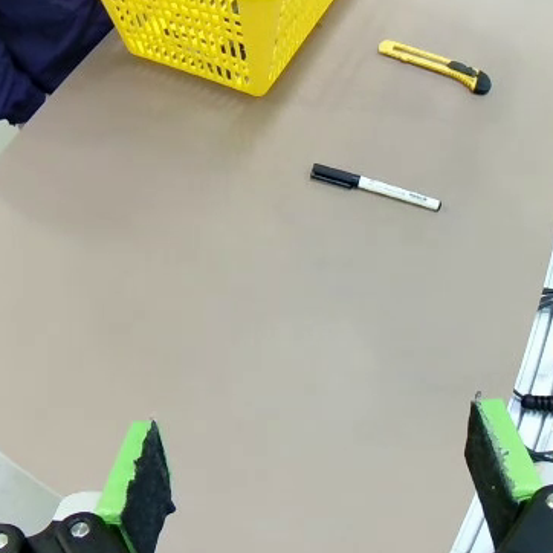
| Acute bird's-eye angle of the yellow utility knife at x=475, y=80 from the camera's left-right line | 28° |
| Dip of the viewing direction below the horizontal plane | 66° |
